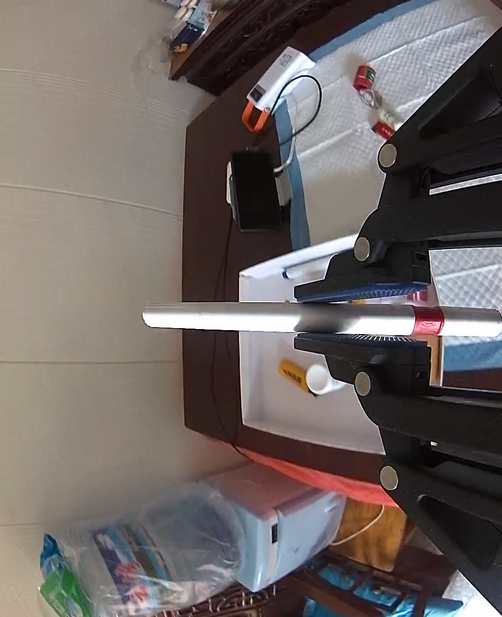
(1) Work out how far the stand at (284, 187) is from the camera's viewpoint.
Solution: 46.9 centimeters
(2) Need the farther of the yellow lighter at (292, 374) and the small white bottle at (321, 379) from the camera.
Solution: The yellow lighter
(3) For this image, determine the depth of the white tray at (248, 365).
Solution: 48.6 centimeters
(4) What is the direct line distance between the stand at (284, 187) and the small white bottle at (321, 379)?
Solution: 30.6 centimeters
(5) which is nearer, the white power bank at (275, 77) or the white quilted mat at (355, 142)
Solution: The white quilted mat
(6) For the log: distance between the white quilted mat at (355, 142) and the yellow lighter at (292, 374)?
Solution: 35.1 centimeters
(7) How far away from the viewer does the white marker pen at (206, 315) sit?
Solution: 13.3 centimeters
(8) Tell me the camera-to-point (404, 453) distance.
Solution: 7.0 centimeters
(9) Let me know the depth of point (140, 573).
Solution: 36.8 centimeters
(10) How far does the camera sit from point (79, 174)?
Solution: 60.3 centimeters
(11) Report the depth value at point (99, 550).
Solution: 37.0 centimeters
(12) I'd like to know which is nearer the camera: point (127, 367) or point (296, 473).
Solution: Point (296, 473)
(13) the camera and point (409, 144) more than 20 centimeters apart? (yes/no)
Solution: No
